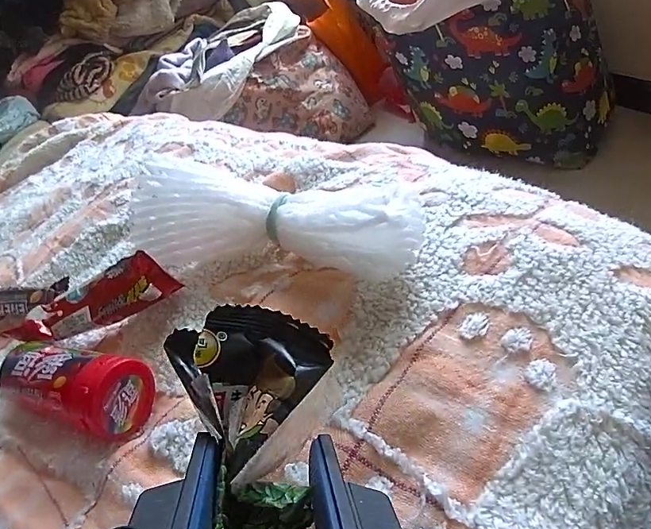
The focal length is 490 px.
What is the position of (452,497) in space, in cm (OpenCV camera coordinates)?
(3.8, 6.4, 12.4)

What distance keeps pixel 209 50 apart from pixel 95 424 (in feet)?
4.071

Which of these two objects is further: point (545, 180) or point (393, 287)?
point (545, 180)

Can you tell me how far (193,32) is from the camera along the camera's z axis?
1.489 metres

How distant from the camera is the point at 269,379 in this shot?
0.379ft

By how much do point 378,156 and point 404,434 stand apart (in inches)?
7.03

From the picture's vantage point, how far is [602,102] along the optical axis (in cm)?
94.7

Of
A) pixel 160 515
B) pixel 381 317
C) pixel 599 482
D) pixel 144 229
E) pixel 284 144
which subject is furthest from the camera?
pixel 284 144

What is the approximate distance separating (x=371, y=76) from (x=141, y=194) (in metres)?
1.373

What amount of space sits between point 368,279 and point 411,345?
0.111 ft

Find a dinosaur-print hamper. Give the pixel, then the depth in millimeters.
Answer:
(506,71), 879 millimeters

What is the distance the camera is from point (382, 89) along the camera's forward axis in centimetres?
146.8

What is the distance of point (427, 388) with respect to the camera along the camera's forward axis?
0.150 metres

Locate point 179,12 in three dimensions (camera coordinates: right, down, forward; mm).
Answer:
(-463, -881, 1461)

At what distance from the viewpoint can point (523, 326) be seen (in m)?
0.160

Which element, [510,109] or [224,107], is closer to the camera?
[510,109]

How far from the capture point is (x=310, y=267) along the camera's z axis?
0.214 metres

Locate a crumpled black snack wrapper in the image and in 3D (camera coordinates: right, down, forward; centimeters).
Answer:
(260, 364), at (-1.6, 2.5, 11.8)

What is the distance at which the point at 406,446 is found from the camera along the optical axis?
137 mm
